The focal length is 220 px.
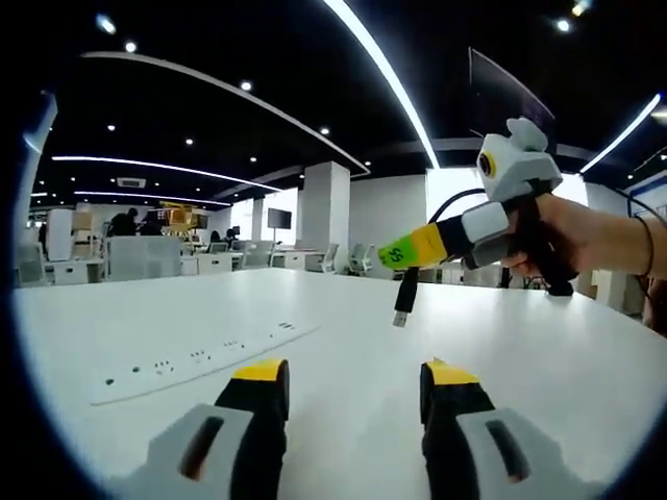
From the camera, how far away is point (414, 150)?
3.78 metres

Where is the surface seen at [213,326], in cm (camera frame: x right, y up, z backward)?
(-18.3, -9.4, -24.1)

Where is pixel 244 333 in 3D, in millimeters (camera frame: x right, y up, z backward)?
(-130, -96, -237)

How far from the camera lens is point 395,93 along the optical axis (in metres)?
1.88

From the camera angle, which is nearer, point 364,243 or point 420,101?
point 420,101

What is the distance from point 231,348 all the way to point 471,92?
3307mm

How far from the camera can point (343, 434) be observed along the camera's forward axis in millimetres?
98

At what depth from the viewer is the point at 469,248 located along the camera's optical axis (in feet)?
0.48

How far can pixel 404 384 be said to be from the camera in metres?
0.15

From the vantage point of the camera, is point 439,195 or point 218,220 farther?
point 218,220

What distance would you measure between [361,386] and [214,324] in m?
0.22

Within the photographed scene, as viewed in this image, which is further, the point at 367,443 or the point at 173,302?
the point at 173,302

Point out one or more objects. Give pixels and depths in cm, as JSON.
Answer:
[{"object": "table", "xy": [521, 344], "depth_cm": 18.8}]

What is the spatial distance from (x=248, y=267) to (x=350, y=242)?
3.50 m

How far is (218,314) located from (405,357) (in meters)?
0.28

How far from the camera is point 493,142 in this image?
0.15 meters

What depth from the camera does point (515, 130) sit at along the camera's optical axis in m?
0.13

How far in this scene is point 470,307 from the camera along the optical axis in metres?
0.37
